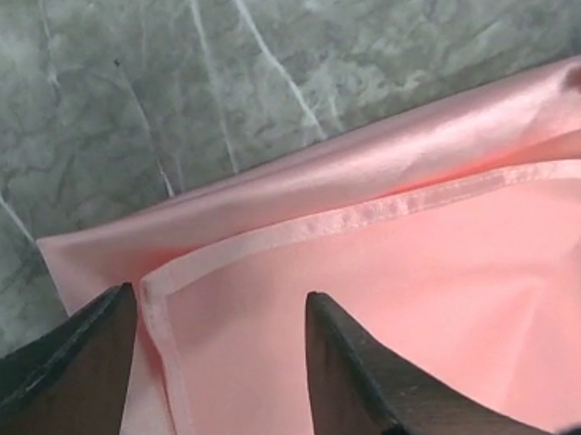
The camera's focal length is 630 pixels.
Which is at less depth: the surface at (8, 365) or the napkin at (438, 305)?
surface at (8, 365)
Which is at less depth: the surface at (43, 223) or the surface at (354, 142)?
surface at (43, 223)
Which is at less depth: the surface at (80, 265) or the surface at (449, 86)?
surface at (80, 265)
